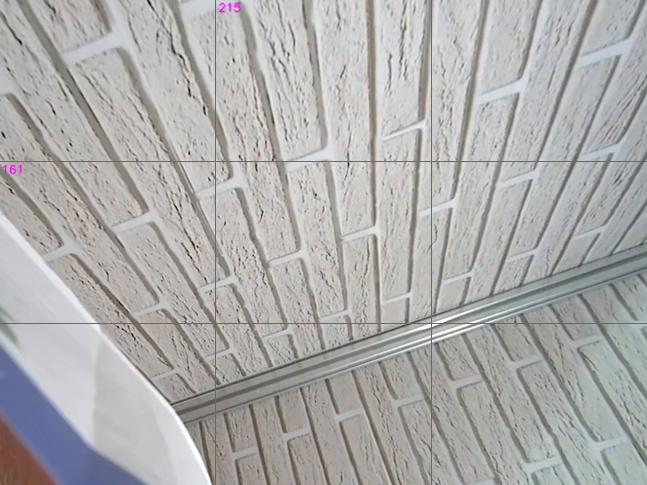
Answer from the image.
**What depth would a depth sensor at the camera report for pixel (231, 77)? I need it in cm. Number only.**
43.7

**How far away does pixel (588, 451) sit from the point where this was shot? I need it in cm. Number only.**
75.6

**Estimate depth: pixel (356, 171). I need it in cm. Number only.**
56.5

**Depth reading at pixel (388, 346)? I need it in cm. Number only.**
86.2

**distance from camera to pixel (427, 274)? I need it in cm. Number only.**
77.2

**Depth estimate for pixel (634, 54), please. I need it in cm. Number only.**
56.4

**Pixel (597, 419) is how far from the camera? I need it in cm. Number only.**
78.1

